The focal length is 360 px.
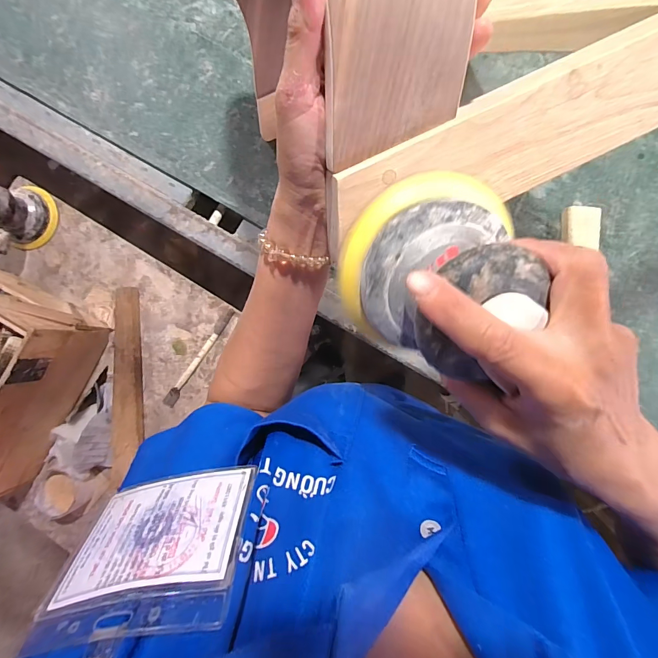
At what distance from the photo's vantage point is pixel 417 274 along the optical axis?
0.159 metres

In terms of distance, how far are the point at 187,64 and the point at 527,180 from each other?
2.232ft

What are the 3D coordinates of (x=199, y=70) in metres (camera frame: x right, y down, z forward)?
(-0.233, -0.466, 0.638)

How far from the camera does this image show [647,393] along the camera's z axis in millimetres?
564

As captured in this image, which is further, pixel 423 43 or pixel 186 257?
pixel 186 257

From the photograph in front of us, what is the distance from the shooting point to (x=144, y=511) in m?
0.210

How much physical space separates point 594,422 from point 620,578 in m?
0.130

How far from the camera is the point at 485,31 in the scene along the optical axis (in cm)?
18.7

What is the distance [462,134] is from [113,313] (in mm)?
649

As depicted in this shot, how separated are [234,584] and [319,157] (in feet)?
0.727

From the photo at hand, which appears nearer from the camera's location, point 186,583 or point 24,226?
point 186,583

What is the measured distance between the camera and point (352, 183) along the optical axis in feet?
0.670

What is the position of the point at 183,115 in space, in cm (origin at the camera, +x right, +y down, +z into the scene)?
(-26.2, -38.5, 64.2)

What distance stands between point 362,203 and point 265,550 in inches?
7.64

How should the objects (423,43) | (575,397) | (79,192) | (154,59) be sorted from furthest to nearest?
(79,192) > (154,59) > (423,43) > (575,397)

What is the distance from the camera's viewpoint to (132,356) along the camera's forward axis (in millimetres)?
645

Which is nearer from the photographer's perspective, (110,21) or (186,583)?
(186,583)

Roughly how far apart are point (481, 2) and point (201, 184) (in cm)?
56.0

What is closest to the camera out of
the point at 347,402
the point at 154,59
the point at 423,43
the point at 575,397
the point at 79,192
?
the point at 575,397

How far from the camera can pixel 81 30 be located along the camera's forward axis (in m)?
0.658

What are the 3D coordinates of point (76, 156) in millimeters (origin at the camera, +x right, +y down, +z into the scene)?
(-460, -315, 656)

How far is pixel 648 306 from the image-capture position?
21.91 inches

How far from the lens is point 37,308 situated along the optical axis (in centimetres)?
53.2
